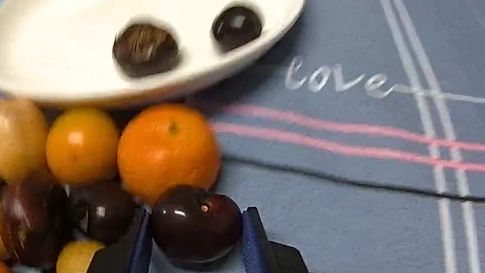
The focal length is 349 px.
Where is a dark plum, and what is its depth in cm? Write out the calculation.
Pixel: (195, 225)
Opposite edges: (196, 187), (196, 264)
Span in the image = 264 - 187 = 77 px
Physical span ~ 2.7 cm
Distance = focal length * physical span / span in the image = 349 * 2.7 / 77 = 12.2 cm
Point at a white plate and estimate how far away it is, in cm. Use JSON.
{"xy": [68, 31], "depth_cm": 26.3}
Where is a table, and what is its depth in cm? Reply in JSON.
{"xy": [457, 213], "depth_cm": 12.4}
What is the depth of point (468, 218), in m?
0.12
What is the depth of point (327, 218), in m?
0.14
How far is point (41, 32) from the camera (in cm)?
26.7
